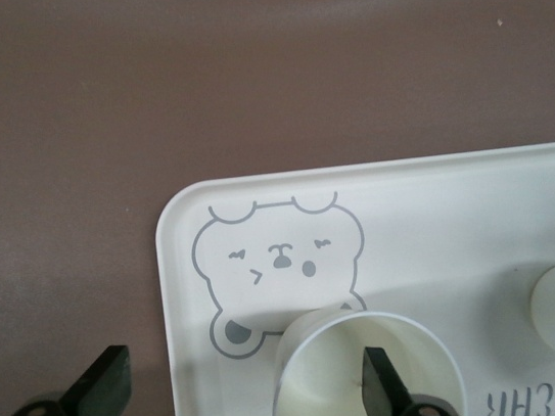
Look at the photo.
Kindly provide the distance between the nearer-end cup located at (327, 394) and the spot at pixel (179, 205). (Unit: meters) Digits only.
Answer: 0.139
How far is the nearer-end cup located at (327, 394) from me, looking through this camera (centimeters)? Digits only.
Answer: 22.7
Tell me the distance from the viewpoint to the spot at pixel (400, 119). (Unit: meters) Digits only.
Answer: 0.257
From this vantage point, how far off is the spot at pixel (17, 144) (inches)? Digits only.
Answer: 9.1
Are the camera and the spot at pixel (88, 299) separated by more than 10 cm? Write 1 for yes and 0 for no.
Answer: 1
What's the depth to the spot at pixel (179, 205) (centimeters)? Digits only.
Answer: 22.6
